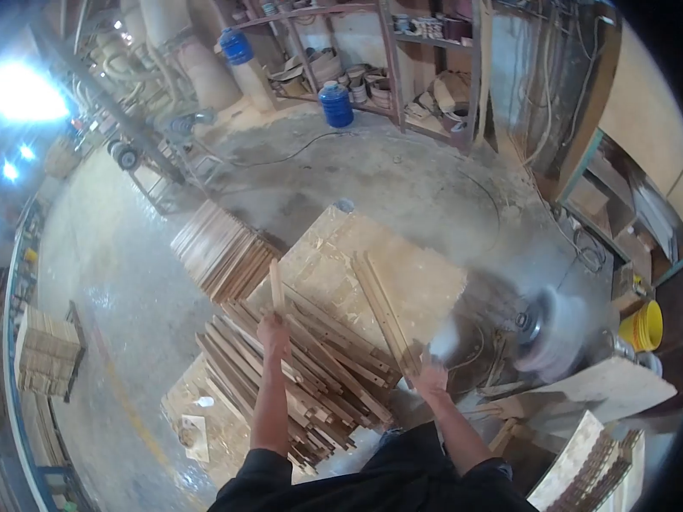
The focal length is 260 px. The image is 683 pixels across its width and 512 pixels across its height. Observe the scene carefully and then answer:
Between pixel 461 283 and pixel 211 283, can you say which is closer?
pixel 461 283

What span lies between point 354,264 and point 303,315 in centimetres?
23.0

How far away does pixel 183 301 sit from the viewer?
5.883 feet

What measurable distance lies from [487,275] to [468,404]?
79.3 centimetres

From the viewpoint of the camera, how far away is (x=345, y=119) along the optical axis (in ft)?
7.54

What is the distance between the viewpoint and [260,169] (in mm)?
2292

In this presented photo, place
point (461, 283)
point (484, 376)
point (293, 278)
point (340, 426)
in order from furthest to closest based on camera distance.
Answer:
point (484, 376) > point (293, 278) > point (461, 283) > point (340, 426)

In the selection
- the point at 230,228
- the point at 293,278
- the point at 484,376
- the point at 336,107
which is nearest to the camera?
the point at 293,278

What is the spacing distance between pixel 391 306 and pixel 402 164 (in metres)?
1.59

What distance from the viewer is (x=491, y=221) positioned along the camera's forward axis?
1.65m

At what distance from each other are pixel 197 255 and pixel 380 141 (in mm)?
1744

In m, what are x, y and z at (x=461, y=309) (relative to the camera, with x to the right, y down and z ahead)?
(0.712, 0.302, 1.408)

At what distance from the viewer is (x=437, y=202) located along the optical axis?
178.7cm

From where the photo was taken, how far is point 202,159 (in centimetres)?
254.0

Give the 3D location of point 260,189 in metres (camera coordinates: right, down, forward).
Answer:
(-0.697, -0.589, 2.170)

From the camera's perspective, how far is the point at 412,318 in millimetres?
756

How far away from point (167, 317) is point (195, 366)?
1326mm

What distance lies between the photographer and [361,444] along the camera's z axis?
1.17 meters

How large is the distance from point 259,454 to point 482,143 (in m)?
2.43

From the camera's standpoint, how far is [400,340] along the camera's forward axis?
0.72 m

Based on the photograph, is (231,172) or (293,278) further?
(231,172)

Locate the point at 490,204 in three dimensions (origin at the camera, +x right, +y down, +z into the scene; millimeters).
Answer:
(1135, -397, 1742)
